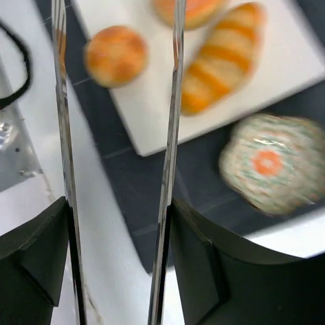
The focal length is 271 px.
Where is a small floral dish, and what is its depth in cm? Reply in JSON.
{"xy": [271, 164], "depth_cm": 28.5}
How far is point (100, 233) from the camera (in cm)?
32.6
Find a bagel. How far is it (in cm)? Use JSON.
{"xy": [188, 5], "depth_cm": 27.4}
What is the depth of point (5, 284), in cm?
6.5
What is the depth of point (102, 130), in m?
0.326
